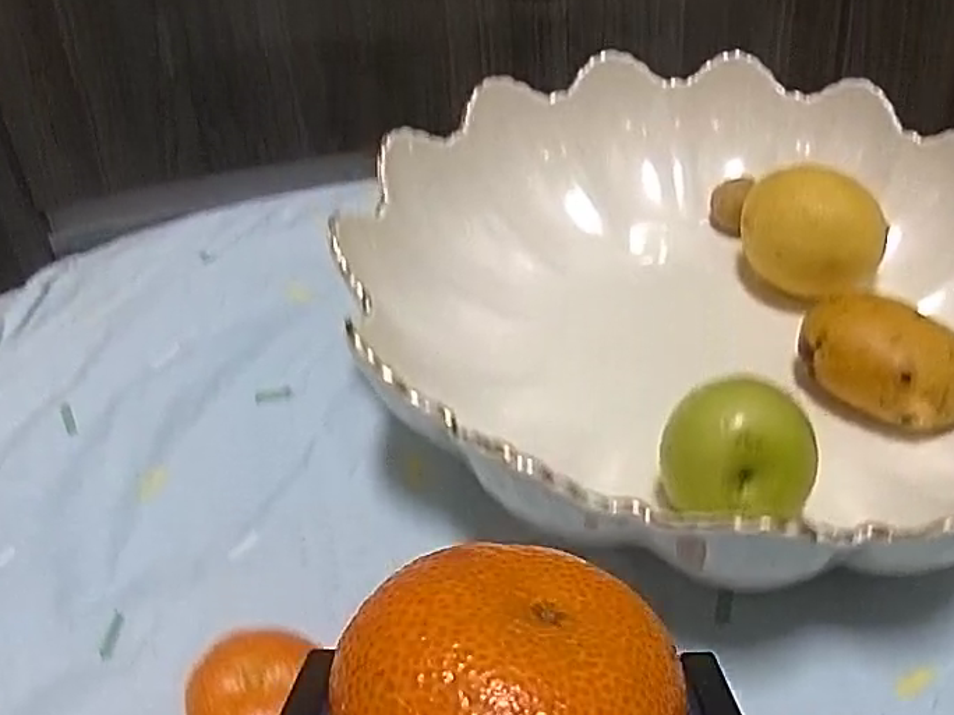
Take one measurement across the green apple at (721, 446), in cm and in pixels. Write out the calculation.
Actual span ≈ 4.7 cm
Edges: (660, 441), (817, 455)
Span in the image = √((817 - 660)² + (455 - 441)²) = 158 px
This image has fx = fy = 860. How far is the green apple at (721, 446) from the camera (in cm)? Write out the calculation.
Depth = focal length · actual span / span in the image = 860 · 4.7 / 158 = 25.6 cm
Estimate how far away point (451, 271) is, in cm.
33.1
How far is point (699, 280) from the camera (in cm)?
35.3
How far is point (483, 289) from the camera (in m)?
0.34
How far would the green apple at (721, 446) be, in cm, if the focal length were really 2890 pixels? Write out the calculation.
Depth = focal length · actual span / span in the image = 2890 · 4.7 / 158 = 86.0 cm
